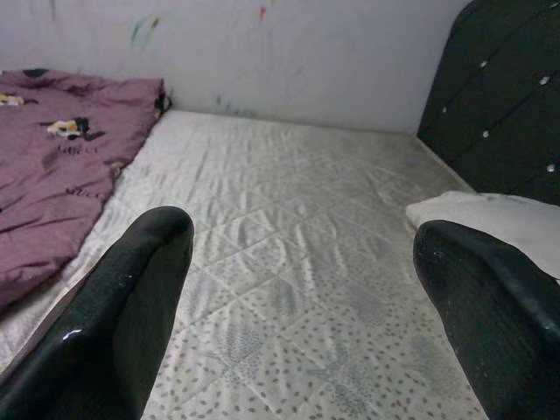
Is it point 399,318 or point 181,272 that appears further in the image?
point 399,318

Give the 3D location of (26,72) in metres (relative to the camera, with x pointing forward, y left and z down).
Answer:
(1.240, 0.904, -0.485)

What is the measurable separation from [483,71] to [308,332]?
3.251 feet

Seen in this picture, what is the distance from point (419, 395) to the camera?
48.8 cm

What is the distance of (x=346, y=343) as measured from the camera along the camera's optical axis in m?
0.547

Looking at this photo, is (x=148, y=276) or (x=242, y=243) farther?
(x=242, y=243)

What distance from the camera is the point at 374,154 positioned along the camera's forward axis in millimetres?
1251

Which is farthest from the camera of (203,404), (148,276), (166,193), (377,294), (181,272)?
(166,193)

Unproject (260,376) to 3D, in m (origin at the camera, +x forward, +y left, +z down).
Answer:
(0.480, 0.032, 0.226)

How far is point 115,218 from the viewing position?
0.738m

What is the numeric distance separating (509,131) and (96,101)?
130.3cm

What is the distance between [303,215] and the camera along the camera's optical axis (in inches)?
33.43

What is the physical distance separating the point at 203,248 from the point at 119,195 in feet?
0.896

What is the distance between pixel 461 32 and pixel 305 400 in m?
1.269

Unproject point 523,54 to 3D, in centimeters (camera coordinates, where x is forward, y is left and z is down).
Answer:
(93.3, -63.3, -41.0)

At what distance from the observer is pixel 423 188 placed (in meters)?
1.073

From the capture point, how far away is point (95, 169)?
84.5cm

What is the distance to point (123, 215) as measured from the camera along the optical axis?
2.462ft

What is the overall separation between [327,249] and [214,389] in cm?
37.3

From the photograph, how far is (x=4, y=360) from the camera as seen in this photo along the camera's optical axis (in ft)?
1.493

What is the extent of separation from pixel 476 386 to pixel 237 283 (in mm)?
573

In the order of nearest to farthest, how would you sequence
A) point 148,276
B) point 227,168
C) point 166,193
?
point 148,276, point 166,193, point 227,168

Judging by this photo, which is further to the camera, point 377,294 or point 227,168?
point 227,168
